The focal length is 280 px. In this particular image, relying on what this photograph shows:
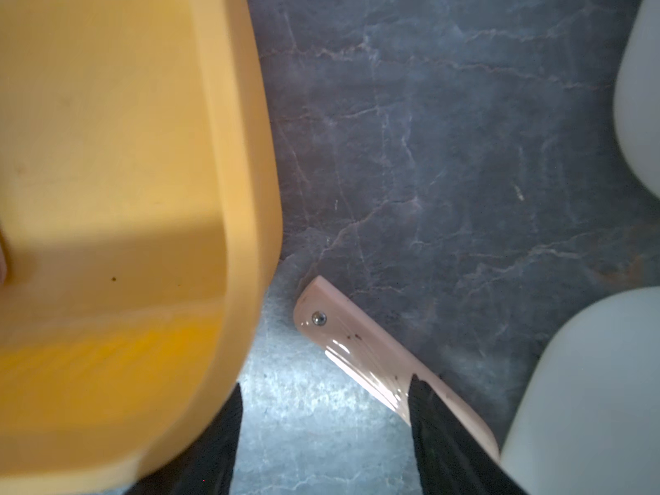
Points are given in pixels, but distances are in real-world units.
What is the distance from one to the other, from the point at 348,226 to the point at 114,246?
10.3 cm

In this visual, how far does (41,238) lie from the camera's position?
0.120 m

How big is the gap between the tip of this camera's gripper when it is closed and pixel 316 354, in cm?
2.6

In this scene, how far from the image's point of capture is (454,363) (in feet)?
0.386

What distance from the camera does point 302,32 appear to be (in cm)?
10.4

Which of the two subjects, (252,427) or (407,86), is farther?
(252,427)

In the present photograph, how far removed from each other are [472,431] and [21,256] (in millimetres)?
208

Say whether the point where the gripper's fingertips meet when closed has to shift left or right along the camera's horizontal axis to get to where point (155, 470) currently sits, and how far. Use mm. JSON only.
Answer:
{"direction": "left", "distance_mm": 35}

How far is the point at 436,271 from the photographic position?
0.371 ft

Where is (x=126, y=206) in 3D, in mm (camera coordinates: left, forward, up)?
(87, 116, 17)

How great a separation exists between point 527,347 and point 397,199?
0.076m

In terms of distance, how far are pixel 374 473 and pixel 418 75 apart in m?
0.156

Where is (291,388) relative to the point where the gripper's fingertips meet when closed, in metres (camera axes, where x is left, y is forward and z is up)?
(0.015, 0.028, -0.009)

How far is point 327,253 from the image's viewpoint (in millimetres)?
115

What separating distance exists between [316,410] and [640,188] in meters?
0.149

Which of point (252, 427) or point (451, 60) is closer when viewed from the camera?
point (451, 60)

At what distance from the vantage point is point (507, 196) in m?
0.108

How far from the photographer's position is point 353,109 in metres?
0.106

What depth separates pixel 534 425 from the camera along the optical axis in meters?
0.118

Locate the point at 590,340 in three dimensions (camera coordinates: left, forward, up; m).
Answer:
(-0.101, 0.112, -0.033)

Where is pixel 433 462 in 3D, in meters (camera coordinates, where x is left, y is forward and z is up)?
(-0.030, 0.084, -0.059)

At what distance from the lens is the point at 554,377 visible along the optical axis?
115 mm

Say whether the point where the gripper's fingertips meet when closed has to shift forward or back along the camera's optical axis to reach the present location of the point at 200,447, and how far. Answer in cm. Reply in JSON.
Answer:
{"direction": "back", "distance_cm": 2.8}

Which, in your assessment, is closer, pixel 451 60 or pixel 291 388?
pixel 451 60
